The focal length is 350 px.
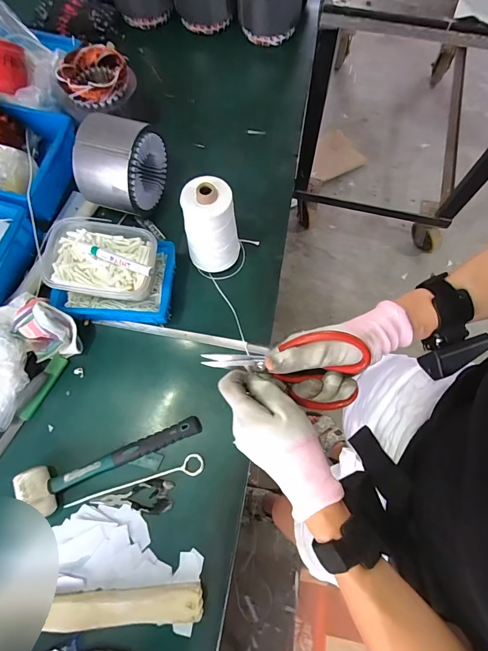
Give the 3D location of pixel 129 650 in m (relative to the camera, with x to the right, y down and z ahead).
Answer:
(-0.161, 0.458, 0.488)

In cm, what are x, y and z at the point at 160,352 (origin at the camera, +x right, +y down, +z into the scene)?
(-15.0, 4.8, 62.2)

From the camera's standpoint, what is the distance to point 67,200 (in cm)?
69.9

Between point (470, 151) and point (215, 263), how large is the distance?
1.542 meters

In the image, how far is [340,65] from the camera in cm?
176.5

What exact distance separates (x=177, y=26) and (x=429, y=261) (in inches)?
48.15

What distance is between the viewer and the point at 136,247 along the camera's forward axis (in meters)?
0.566

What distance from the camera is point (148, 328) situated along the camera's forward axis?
62.8 cm

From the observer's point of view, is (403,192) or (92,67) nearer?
(92,67)

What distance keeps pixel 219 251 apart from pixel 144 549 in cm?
48.6

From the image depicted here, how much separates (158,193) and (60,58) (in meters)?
0.306

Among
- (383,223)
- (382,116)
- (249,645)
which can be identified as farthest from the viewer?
(382,116)

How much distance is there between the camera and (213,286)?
64.4cm

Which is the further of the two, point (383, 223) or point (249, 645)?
point (383, 223)

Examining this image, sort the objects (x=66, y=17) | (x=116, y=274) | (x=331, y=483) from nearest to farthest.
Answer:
(x=331, y=483) < (x=116, y=274) < (x=66, y=17)

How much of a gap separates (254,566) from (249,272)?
3.348ft

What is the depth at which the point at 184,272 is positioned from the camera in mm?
650

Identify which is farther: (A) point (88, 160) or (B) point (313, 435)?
(A) point (88, 160)

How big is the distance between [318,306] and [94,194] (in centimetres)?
97.9

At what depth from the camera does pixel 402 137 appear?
65.15 inches

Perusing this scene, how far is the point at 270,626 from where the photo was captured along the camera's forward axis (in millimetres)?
1071

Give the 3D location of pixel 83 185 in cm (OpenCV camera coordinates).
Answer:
(-27.4, -23.9, 59.0)

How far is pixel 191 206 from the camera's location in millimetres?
523
